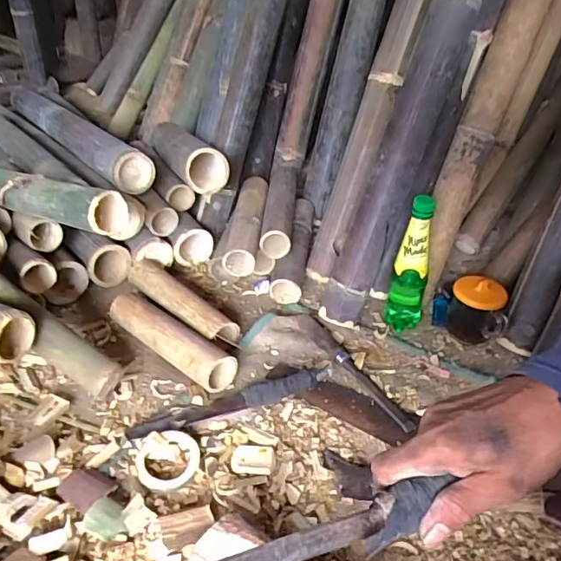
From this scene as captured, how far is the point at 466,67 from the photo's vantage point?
73.5cm

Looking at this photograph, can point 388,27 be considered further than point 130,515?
Yes

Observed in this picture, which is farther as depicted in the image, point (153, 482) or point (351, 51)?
point (351, 51)

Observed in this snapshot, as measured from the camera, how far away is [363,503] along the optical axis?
1.828 ft

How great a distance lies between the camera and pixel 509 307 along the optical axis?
73.9cm

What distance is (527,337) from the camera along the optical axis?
0.735m

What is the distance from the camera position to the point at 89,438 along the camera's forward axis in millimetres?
621

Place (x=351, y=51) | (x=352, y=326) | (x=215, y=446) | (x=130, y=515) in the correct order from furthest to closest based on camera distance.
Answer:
(x=351, y=51), (x=352, y=326), (x=215, y=446), (x=130, y=515)

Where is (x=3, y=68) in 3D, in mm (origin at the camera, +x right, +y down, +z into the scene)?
(-936, -713, 1725)

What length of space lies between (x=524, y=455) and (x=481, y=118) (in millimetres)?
566

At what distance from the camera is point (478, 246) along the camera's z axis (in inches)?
38.29

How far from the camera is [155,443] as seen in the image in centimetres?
59.8

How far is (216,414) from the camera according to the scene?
0.642 meters

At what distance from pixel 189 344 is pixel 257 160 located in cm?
52.9

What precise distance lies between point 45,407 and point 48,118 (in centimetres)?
75.8

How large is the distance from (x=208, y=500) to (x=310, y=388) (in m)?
0.193

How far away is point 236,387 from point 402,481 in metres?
0.381

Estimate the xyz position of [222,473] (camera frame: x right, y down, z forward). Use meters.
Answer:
(-0.067, 0.224, 0.580)

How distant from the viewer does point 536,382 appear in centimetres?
34.3

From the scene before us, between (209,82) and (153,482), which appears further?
(209,82)

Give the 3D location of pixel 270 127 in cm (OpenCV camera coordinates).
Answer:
(-2.2, -32.7, 108.0)

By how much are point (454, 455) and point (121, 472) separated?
0.402 meters

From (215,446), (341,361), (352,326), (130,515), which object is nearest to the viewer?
(130,515)
